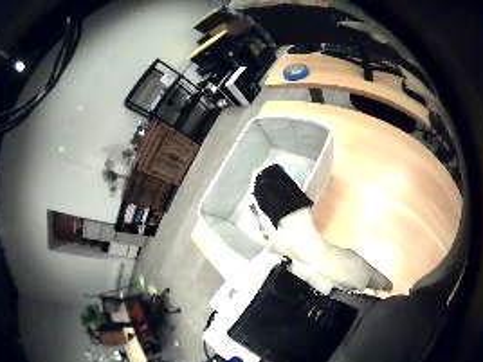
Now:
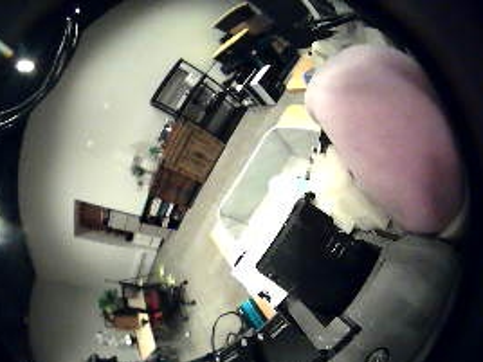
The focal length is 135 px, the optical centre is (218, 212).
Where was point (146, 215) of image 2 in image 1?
[121, 222]
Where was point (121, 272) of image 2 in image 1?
[100, 285]
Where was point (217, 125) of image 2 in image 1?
[191, 126]
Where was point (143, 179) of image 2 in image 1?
[116, 184]
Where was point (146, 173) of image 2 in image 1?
[119, 178]
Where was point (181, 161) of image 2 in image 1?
[154, 164]
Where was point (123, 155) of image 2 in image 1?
[95, 160]
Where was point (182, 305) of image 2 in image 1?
[167, 314]
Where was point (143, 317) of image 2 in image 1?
[128, 332]
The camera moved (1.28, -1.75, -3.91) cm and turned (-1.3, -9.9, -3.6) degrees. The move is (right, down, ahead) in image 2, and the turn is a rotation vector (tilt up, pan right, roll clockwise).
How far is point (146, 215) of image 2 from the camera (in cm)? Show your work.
Match in image 1: (121, 222)
Lens distortion: too large to triangulate
Depth ≈ 248.2 cm
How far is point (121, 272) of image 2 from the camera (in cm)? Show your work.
Match in image 1: (100, 285)
Lens distortion: too large to triangulate
Depth ≈ 303.6 cm
